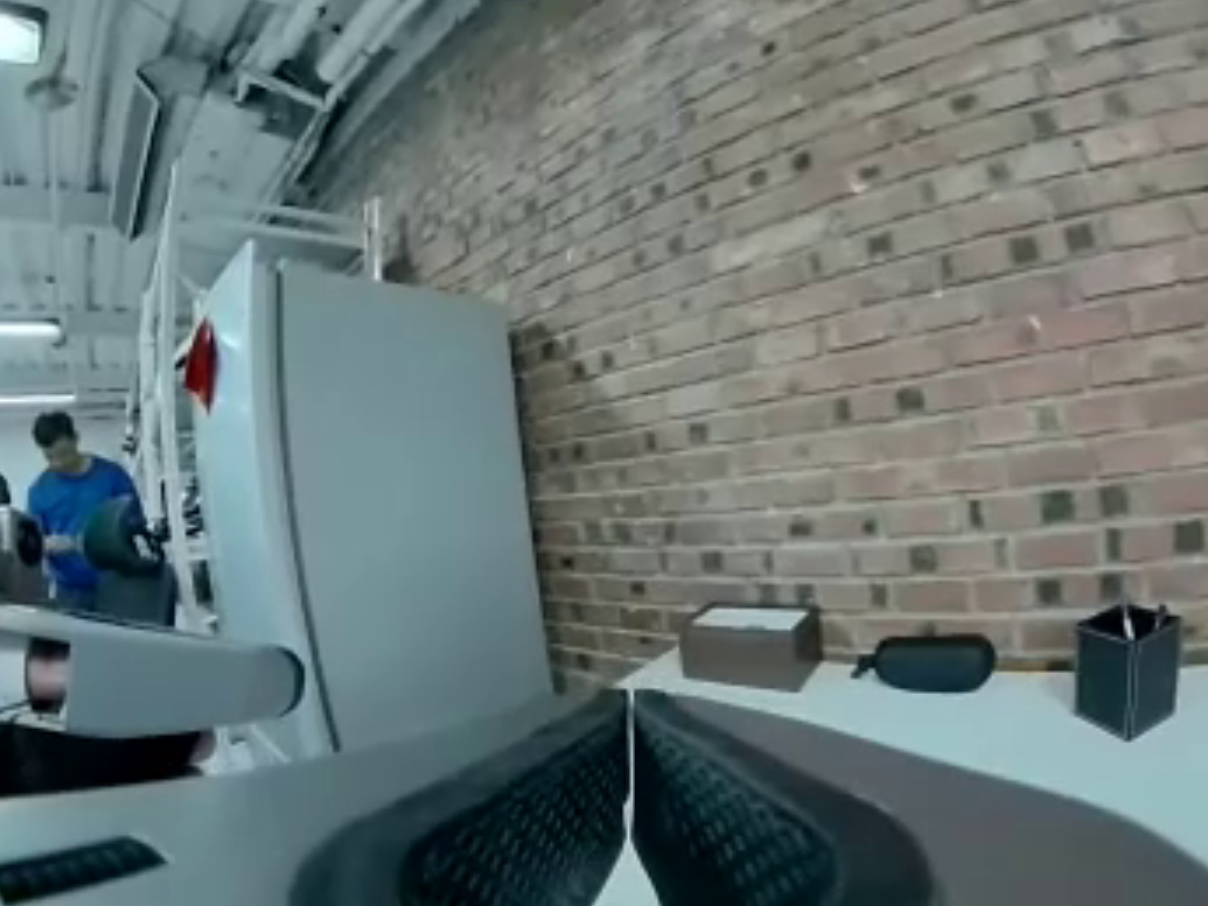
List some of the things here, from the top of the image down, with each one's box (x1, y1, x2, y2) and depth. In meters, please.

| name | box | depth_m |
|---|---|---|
| white refrigerator | [193, 241, 550, 759] | 0.824 |
| brown tissue box | [679, 605, 823, 693] | 0.769 |

